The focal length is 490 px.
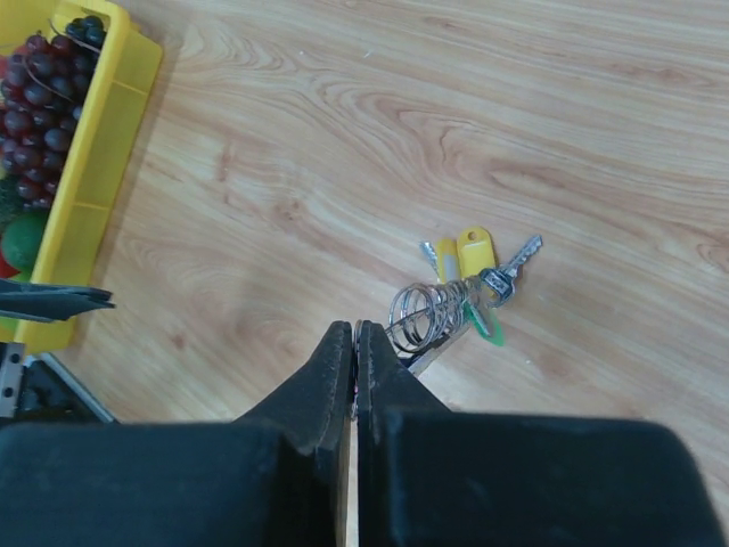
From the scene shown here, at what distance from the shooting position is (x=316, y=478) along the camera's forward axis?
50 mm

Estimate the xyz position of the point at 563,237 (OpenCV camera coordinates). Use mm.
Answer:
(122, -22, 301)

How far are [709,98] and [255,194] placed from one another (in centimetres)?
32.1

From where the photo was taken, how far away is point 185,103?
467 mm

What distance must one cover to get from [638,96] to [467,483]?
1.044 ft

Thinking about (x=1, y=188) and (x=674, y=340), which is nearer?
(x=674, y=340)

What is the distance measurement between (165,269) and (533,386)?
1.141 ft

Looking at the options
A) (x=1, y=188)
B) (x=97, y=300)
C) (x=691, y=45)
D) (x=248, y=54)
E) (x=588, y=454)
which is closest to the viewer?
(x=588, y=454)

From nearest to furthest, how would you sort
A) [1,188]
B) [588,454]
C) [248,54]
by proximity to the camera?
1. [588,454]
2. [248,54]
3. [1,188]

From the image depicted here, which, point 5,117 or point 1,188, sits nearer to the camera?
point 5,117

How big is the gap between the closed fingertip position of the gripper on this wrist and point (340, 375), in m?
0.053

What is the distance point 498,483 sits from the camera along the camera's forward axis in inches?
1.22

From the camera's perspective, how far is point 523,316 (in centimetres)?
31.0

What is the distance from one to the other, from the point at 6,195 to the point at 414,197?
0.446 metres

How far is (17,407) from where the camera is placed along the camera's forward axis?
282mm

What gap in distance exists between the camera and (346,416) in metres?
0.081

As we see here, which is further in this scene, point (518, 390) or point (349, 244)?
point (349, 244)

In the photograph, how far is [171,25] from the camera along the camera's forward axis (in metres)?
0.481

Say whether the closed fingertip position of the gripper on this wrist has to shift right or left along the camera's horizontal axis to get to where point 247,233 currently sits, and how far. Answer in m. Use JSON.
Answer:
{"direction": "left", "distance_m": 0.092}

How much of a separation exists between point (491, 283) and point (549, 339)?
4.9 centimetres

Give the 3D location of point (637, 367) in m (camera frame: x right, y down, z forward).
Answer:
(0.155, 0.053, 0.279)

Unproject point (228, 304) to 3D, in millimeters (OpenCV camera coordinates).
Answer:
(-120, 28, 429)

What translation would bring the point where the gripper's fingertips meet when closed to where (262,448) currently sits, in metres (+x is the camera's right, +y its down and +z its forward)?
(0.001, -0.004, -0.114)

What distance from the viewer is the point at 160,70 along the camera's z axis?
486mm

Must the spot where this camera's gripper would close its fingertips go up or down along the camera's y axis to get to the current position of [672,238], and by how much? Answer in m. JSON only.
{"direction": "up", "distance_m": 0.037}

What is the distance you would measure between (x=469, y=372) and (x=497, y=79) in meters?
0.195

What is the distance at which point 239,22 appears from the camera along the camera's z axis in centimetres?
43.8
